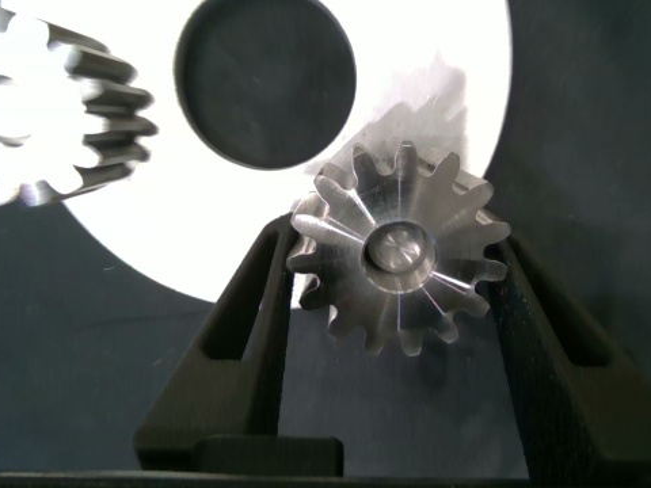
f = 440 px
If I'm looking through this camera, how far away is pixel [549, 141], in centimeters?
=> 13.8 cm.
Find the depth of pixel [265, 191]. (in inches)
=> 5.3 in.
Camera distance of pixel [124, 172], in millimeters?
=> 128 mm.
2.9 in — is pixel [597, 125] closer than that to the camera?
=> No.
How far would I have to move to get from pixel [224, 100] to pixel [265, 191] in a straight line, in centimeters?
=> 3.0 cm.
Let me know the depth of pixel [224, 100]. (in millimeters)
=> 134 mm.
